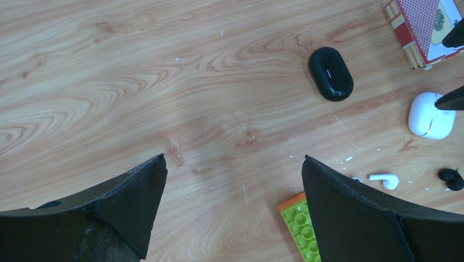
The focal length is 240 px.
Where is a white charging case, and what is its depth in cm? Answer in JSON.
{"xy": [430, 120], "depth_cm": 26.5}
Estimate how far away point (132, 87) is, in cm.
29.0
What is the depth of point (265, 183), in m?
0.283
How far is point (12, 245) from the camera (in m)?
0.050
